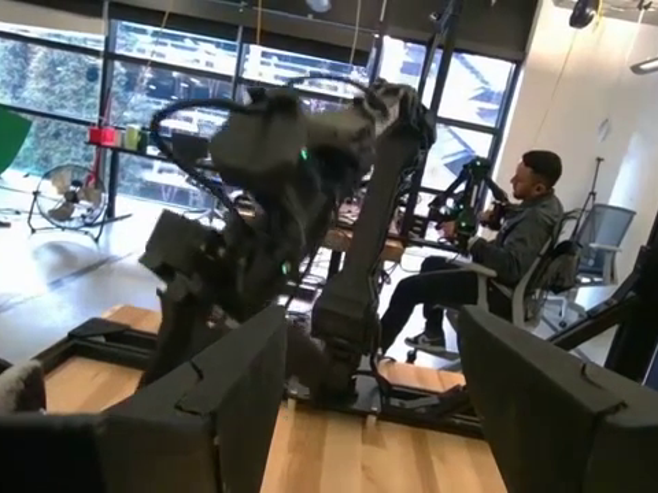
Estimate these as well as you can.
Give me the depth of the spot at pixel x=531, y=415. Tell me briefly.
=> The camera is 7.4 cm from the spot at pixel x=531, y=415.
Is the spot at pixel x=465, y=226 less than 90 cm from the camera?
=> No
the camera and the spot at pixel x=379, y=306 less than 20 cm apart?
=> No
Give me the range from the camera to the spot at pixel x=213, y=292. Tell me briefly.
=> About 31.4 cm from the camera.
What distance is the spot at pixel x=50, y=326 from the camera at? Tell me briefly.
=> It's 229.6 cm away.
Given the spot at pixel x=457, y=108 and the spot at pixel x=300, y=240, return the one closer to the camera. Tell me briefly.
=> Looks like the spot at pixel x=300, y=240.
